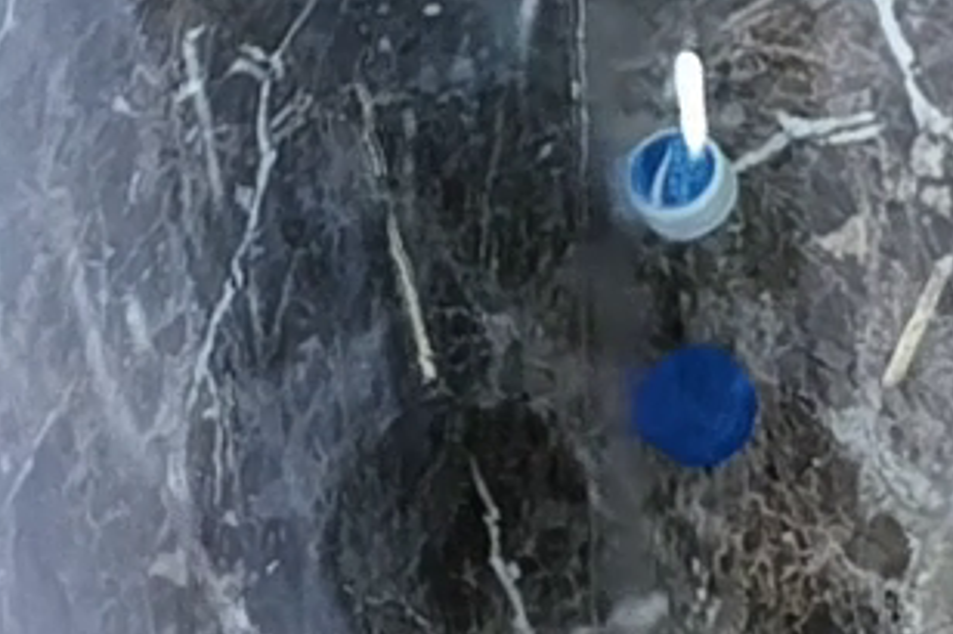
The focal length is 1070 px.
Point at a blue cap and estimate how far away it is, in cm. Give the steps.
Position in the image: (697, 403)
Endpoints: (655, 365), (738, 448)
Apparent span = sqrt((738 - 655)^2 + (448 - 365)^2) = 117 px
Physical span ≈ 3.2 cm
Depth = focal length * physical span / apparent span = 1070 * 3.2 / 117 = 29.3 cm
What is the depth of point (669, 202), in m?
0.31
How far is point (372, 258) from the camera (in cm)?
32.9
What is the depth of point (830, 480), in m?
0.26
